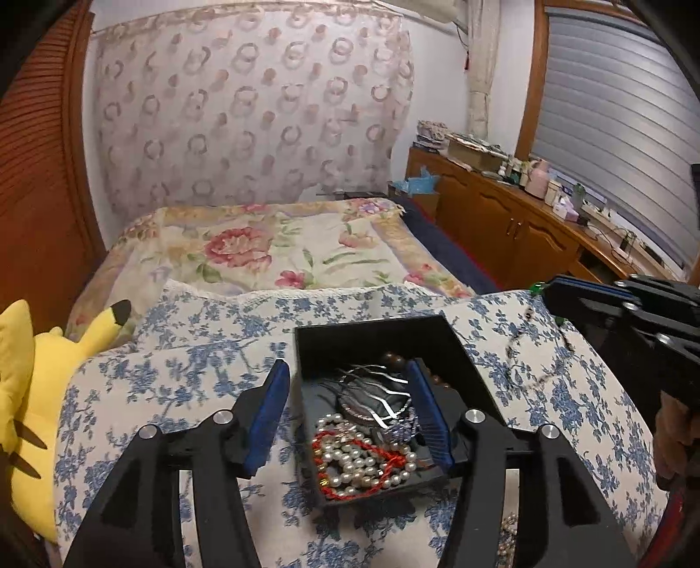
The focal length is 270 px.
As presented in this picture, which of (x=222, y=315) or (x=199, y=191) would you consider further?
(x=199, y=191)

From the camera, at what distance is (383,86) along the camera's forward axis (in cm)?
150.8

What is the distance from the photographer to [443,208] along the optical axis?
1758 millimetres

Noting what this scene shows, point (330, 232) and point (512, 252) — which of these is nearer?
point (330, 232)

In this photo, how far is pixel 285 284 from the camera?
76.9 centimetres

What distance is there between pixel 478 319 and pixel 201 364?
0.32 metres

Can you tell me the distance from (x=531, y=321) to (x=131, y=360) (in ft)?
1.65

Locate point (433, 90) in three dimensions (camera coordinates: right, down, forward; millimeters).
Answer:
(690, -1693, 1637)

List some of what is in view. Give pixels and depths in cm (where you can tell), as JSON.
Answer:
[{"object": "cluttered wooden cabinet", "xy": [525, 218], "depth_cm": 117.7}, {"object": "pearl necklace", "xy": [354, 463]}, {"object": "red cord bracelet", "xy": [387, 456]}, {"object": "silver hair comb", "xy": [376, 386], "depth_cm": 20.5}, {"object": "rose-patterned blanket", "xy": [280, 249], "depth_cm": 92.4}, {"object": "yellow plush toy", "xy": [48, 393]}]

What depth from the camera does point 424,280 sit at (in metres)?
0.85

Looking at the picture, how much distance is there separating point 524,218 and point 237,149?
6.001 feet

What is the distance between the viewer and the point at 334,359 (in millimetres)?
221

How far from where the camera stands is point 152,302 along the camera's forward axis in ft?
1.95

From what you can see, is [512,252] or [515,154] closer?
[512,252]

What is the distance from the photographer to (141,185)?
1.34 meters

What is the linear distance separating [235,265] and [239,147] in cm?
120.9

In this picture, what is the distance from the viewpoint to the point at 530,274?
120.4 cm

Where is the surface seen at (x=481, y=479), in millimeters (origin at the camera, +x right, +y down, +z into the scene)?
(33, 46, 51)
